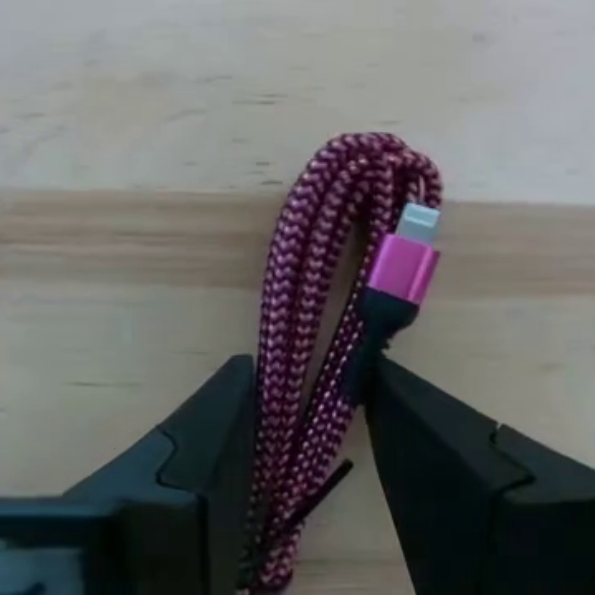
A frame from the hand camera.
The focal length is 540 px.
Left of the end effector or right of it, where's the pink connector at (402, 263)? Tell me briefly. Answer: Relative to the end effector, the pink connector at (402, 263) falls on the right.
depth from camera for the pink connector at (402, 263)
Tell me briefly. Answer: The pink connector at (402, 263) appears at a camera distance of 9.6 cm.
